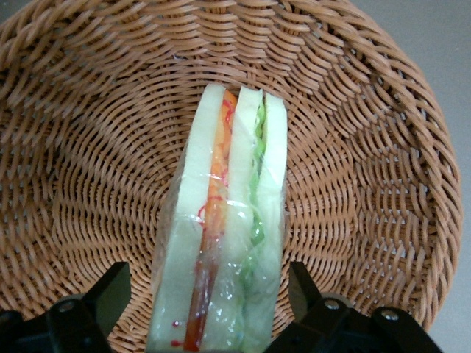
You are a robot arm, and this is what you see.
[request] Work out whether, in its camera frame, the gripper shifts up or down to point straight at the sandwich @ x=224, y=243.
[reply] Up
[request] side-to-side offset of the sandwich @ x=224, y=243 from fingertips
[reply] Right by 0.007 metres
